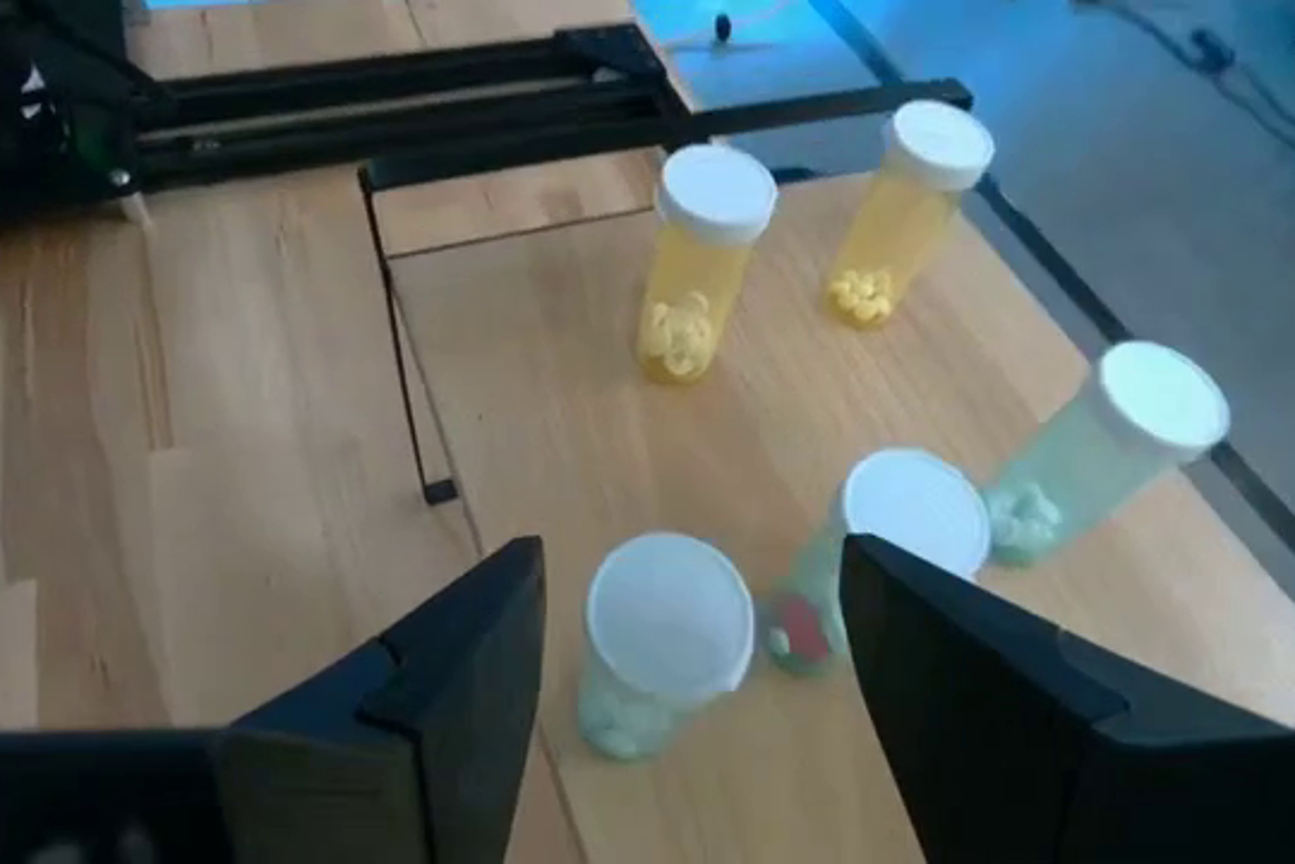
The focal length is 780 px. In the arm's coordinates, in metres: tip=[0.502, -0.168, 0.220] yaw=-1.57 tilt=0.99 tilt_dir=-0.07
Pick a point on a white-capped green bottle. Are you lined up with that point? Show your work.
White-capped green bottle: pixel (653, 644)
Where the gripper would land if lowered vertically: (691, 600)
Gap right in the picture: about -0.006 m
Gap up in the picture: about -0.007 m
Picture right, in the arm's axes = (cos(yaw), sin(yaw)) = (cos(-1.57), sin(-1.57)) = (0.001, -1.000)
Picture up, in the arm's axes = (-sin(yaw), cos(yaw)) = (1.000, 0.001)
Move = gap right * picture right + gap up * picture up = -0.006 * (0.001, -1.000) + (-0.007) * (1.000, 0.001) = (-0.007, 0.006) m
Goal = tip + move = (0.502, -0.168) + (-0.007, 0.006) = (0.495, -0.162) m
Length of the move = sqrt((-0.007)^2 + 0.006^2) = 0.009 m
Lined up (within 0.02 m)? 0.009 < 0.02, so yes
